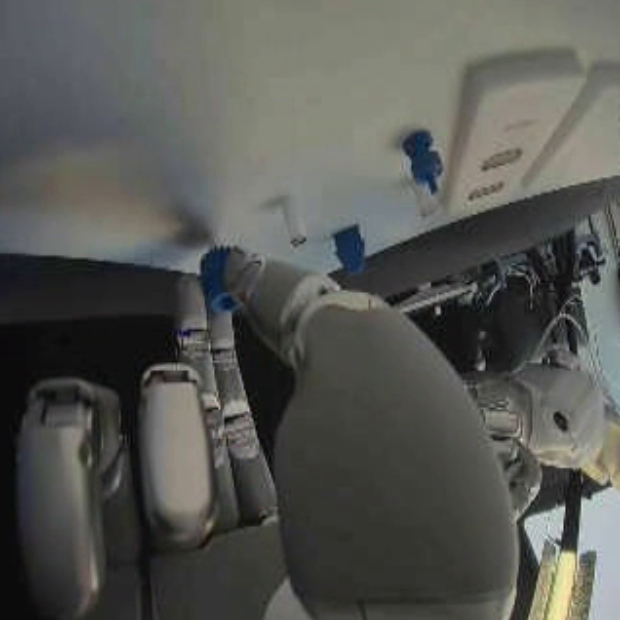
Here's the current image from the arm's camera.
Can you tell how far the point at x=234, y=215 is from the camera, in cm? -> 12.3
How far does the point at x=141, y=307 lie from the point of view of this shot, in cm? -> 18.9
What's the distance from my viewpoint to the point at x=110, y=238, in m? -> 0.094
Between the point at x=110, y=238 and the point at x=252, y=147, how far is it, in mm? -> 69
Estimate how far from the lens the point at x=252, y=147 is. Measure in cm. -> 8.7
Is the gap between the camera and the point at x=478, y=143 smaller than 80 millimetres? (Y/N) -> N
